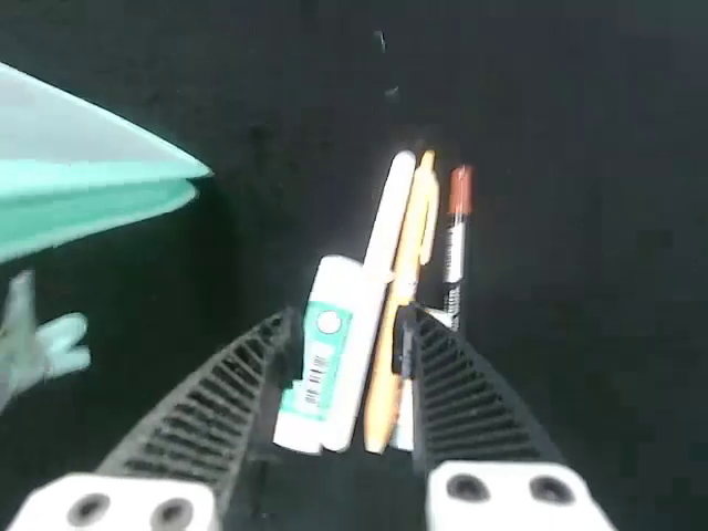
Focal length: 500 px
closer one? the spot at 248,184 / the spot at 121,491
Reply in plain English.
Of the two, the spot at 248,184 and the spot at 121,491, the one nearest the camera is the spot at 121,491.
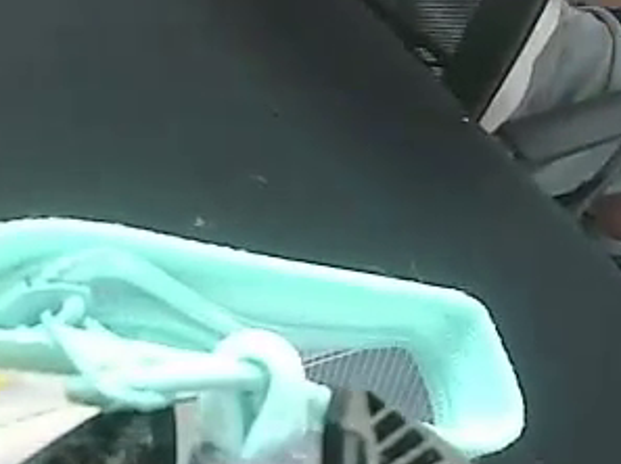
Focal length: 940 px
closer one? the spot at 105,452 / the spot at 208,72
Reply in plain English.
Of the two, the spot at 105,452 and the spot at 208,72, the one nearest the camera is the spot at 105,452.
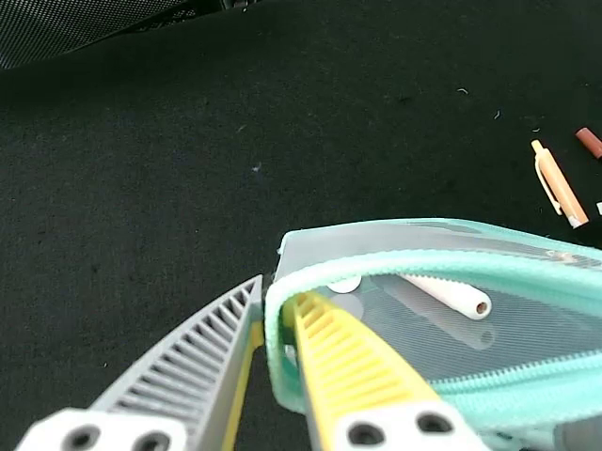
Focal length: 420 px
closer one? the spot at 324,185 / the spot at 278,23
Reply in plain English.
Of the two, the spot at 324,185 and the spot at 278,23, the one nearest the camera is the spot at 324,185.
